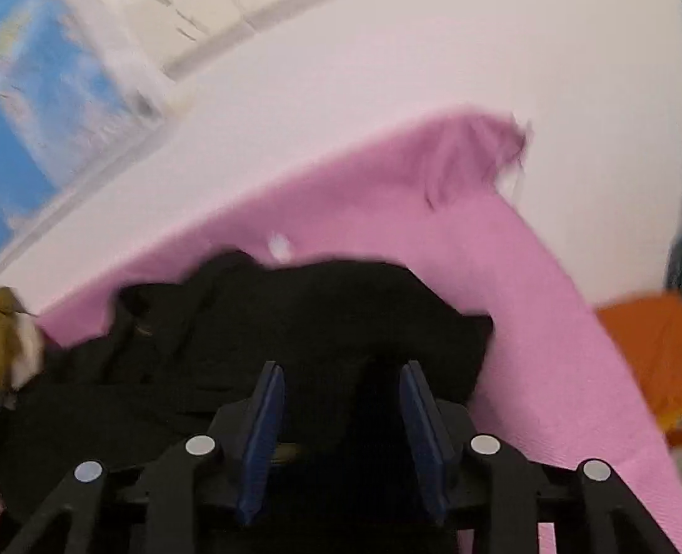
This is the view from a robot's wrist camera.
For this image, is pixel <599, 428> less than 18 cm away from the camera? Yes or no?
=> Yes
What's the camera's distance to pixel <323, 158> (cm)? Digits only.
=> 31
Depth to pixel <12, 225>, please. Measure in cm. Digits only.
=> 31
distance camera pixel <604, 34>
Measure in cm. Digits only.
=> 23
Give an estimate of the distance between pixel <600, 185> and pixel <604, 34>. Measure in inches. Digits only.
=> 7
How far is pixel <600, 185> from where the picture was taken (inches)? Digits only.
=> 13
